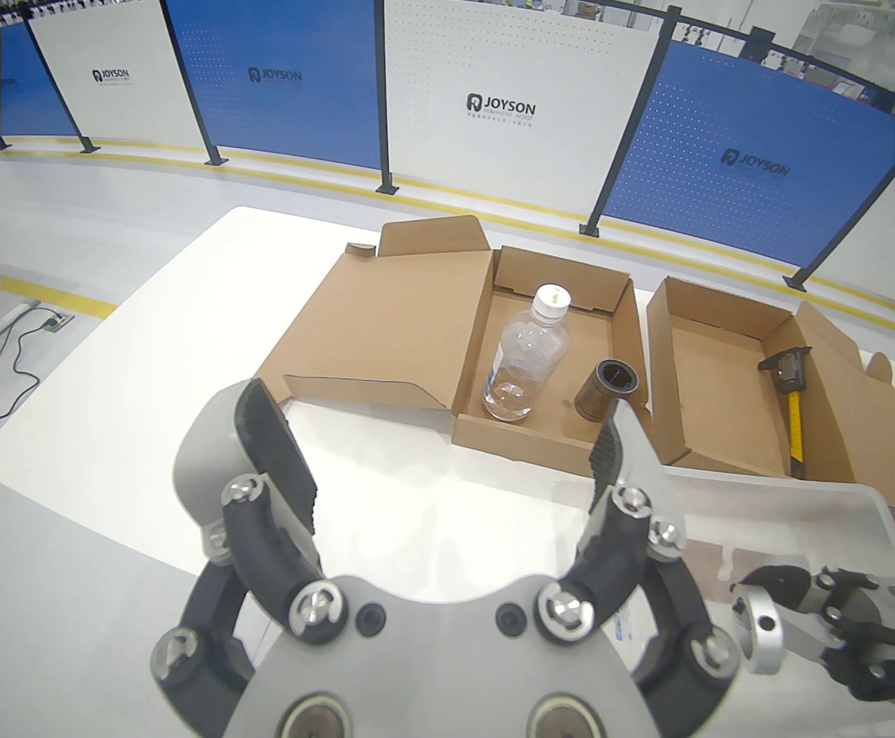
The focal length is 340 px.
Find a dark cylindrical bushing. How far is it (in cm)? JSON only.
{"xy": [613, 380], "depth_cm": 39.9}
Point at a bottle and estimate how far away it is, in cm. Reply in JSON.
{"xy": [533, 346], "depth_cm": 31.7}
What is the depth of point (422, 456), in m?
0.392
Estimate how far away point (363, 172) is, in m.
2.401
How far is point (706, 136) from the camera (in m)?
1.679
